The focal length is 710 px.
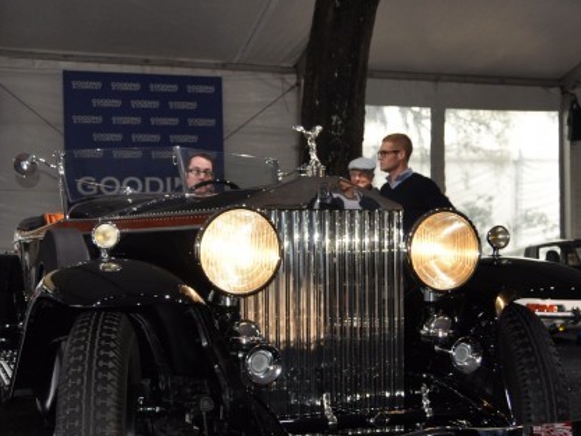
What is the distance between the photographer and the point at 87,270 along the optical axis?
6.69 ft

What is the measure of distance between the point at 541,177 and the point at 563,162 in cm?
41

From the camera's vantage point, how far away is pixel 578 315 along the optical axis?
6.08 m

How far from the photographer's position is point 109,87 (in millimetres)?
9314

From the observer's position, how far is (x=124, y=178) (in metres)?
3.77

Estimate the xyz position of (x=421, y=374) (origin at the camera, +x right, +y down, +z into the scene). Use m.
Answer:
(0.46, 0.55, 2.52)

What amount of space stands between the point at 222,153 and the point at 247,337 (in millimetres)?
1699

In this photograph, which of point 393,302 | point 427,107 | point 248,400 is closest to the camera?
point 248,400

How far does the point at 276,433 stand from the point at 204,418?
24cm

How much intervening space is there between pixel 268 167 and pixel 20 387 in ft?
5.36

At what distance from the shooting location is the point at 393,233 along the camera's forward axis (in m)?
2.37

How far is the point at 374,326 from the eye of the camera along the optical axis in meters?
2.35

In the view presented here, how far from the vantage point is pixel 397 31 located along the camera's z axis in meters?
9.70

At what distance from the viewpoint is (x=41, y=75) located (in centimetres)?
907

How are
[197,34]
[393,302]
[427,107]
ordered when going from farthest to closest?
[427,107], [197,34], [393,302]

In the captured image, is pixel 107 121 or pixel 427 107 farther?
pixel 427 107

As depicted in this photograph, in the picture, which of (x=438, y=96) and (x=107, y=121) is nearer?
(x=107, y=121)

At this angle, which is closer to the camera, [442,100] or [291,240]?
[291,240]

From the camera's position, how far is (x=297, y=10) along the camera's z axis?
8.83 metres

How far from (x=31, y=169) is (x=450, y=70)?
28.7 feet

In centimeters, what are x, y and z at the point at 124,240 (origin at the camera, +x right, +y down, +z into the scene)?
(-62, 8, 259)

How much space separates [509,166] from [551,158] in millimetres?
772

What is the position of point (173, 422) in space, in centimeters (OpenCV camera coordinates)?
(-38, 66, 223)
